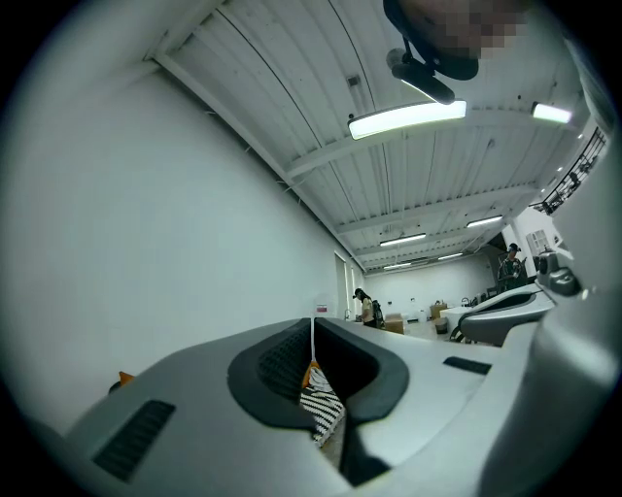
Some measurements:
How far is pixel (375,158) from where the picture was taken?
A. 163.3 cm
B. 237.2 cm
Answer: A
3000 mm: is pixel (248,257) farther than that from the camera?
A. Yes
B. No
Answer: B
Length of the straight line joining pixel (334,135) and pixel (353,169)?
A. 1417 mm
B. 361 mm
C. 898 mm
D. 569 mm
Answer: D
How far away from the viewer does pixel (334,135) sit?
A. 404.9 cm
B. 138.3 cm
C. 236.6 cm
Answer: B
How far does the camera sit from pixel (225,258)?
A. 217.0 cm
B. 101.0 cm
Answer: B
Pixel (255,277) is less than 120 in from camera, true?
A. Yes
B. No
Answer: A
